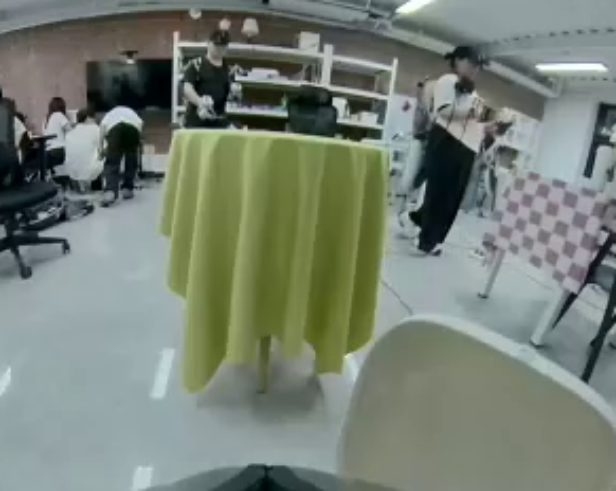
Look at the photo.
For this photo, is pixel <432, 49> or pixel <187, 432> closer to the camera?
A) pixel <432, 49> B) pixel <187, 432>
B
Please tell me the depth of pixel <422, 276> as seen from the camera.
A) 2.04 metres B) 1.24 metres
A
I'd like to know which is nearer the camera: pixel <34, 466> or pixel <329, 34>.
A) pixel <34, 466> B) pixel <329, 34>
A
